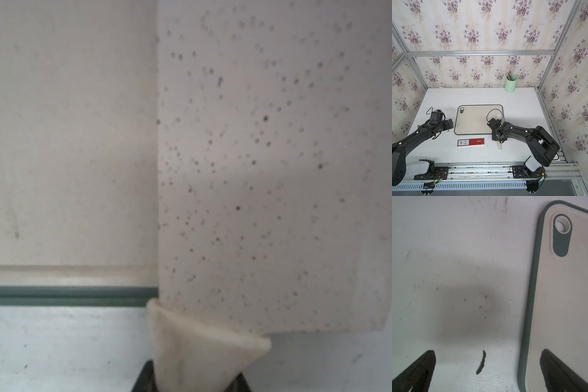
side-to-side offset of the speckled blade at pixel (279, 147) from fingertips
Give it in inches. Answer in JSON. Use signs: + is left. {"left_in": -1}
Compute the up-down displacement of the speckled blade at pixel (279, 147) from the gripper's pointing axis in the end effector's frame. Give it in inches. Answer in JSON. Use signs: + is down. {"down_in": -3}
